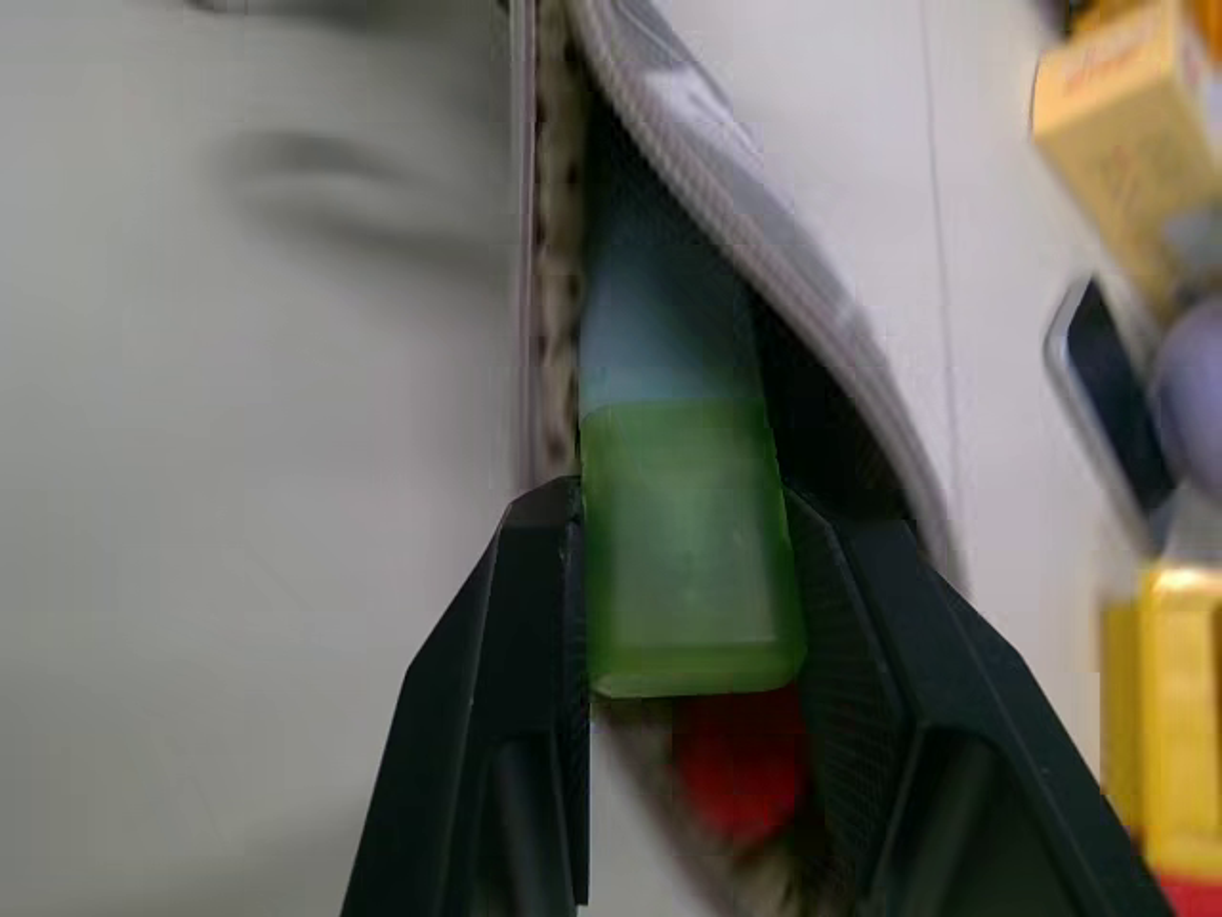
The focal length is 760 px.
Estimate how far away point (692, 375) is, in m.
0.10
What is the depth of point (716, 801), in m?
0.09
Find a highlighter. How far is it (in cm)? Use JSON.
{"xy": [686, 516], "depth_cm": 8.9}
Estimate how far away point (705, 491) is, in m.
0.09
